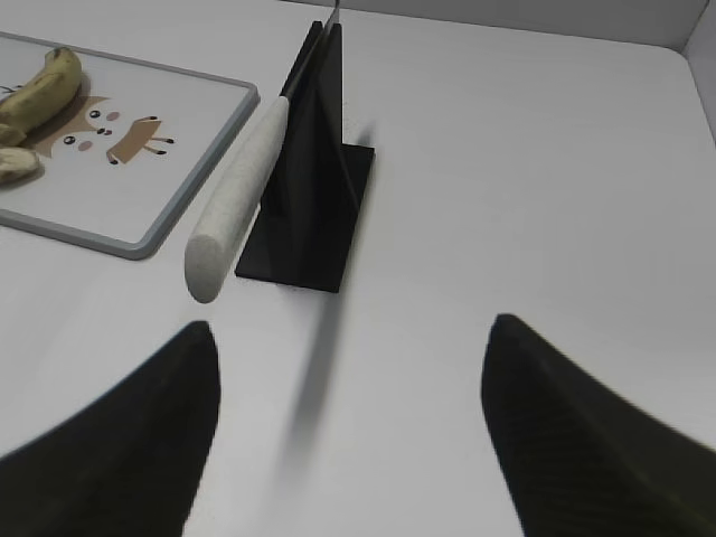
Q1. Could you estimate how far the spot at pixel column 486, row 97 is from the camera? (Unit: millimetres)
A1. 545 mm.

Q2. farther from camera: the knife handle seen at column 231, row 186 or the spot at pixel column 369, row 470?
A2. The spot at pixel column 369, row 470.

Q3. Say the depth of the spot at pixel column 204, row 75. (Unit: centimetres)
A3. 55.8 cm.

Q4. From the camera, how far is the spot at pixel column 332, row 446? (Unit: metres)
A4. 0.329 m.

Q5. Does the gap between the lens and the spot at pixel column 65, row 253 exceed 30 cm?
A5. Yes.

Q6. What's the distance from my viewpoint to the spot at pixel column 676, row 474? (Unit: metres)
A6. 0.067 m.

